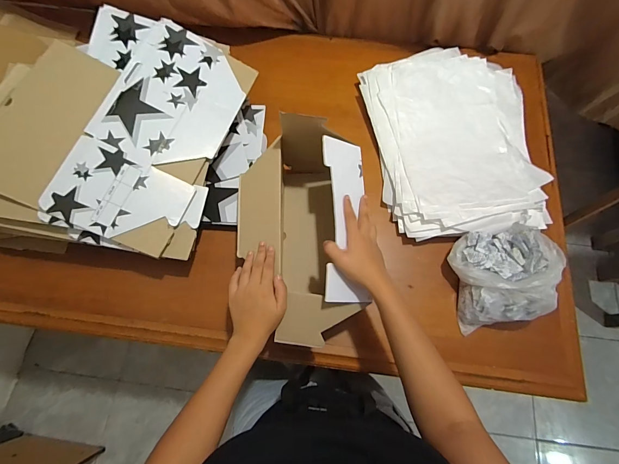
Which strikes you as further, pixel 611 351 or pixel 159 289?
pixel 611 351

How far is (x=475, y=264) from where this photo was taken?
0.564 metres

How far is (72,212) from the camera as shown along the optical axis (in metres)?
0.505

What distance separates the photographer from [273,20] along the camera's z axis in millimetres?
761

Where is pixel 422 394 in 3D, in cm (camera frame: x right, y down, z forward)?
(13.4, 19.3, 37.5)

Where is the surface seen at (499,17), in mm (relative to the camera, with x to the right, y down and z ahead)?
(418, -473, 696)

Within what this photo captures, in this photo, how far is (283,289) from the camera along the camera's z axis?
1.568 feet

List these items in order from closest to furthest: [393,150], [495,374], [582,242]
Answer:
1. [495,374]
2. [393,150]
3. [582,242]

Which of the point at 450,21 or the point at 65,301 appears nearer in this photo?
the point at 65,301

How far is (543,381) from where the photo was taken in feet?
1.780

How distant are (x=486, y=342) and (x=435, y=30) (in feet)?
2.238

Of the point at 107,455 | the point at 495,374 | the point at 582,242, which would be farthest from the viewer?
the point at 582,242

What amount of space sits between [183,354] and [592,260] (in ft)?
5.584

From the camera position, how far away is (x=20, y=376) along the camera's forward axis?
3.864 ft

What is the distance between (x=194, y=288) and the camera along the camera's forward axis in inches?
23.72

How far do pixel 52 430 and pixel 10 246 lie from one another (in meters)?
0.931

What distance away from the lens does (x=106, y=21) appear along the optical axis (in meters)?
0.578

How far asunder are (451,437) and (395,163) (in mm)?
490

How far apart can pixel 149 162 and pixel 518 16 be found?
2.714 feet

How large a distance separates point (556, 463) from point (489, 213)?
42.95 inches

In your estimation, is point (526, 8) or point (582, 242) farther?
point (582, 242)

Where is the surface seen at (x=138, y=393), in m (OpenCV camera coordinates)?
(-0.633, 0.600, 1.175)

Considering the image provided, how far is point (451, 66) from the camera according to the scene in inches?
27.86
